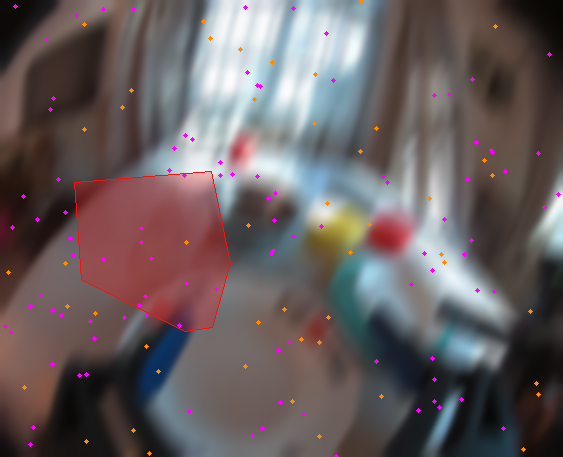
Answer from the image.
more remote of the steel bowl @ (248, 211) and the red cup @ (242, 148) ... the red cup
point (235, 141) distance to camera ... 0.61m
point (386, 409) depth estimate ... 0.15m
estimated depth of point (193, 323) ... 0.18m
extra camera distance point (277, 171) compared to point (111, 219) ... 0.33m
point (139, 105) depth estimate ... 0.74m
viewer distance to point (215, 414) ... 0.13m
